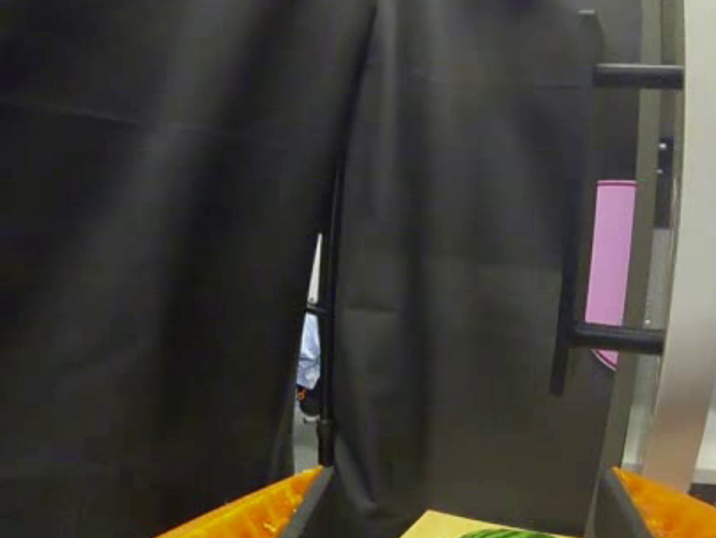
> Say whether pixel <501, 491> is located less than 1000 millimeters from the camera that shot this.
yes
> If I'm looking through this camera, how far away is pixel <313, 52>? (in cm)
approximately 67.3 centimeters
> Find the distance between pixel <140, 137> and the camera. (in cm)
approximately 49.2 centimeters
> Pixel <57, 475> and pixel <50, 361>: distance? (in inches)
approximately 4.7 inches
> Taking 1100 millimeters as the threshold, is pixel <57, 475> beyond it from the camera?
no
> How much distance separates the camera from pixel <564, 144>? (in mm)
approximately 681 millimeters
